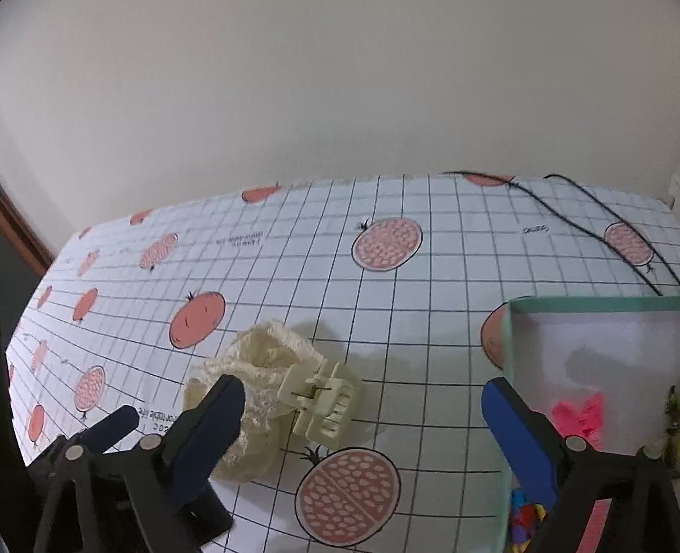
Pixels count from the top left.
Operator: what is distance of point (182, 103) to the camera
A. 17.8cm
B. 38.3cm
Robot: B
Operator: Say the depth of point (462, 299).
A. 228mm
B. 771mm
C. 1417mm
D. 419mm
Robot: A
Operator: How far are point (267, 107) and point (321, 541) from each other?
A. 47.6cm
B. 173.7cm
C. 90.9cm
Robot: A
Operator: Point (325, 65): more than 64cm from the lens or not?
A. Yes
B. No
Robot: B
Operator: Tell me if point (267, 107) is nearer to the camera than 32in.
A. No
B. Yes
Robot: B
